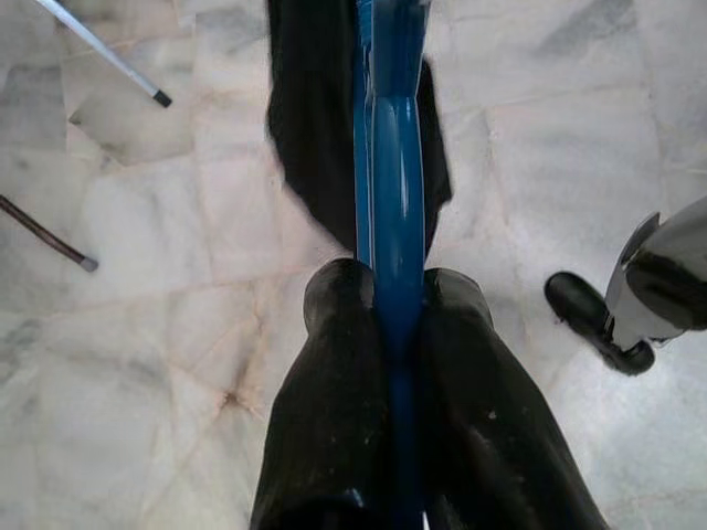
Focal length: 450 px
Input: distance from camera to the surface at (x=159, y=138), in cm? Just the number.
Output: 93.4
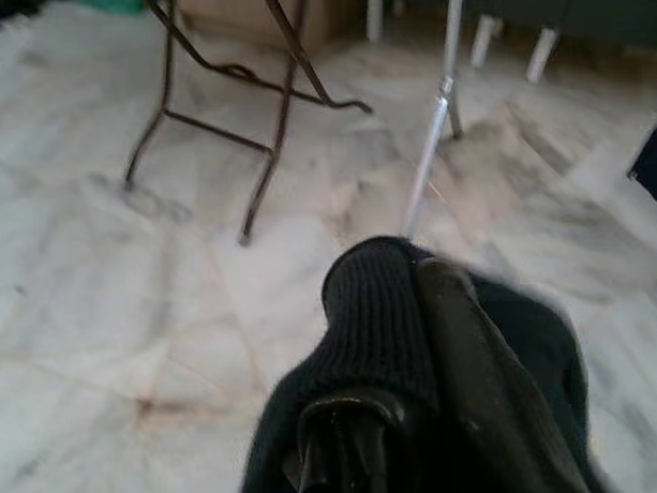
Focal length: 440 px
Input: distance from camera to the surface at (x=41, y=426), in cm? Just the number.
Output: 81.4
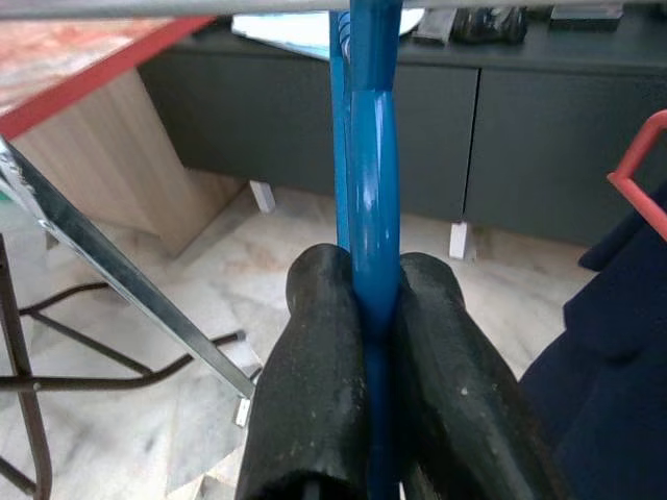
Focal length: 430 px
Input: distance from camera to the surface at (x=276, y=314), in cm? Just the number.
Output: 101.4
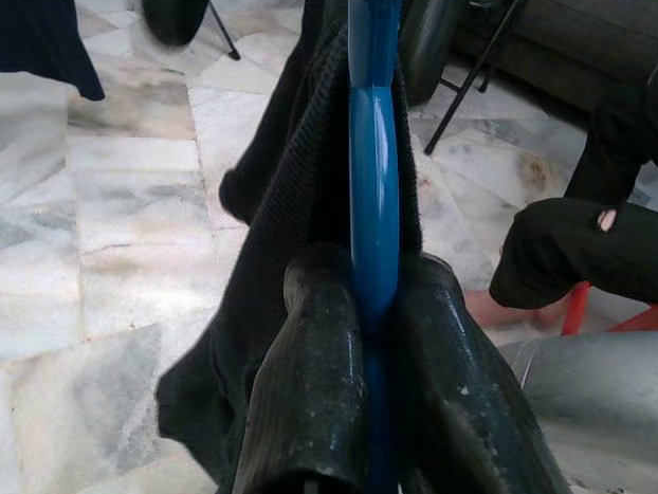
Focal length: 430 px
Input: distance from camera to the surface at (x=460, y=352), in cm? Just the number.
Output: 6.0
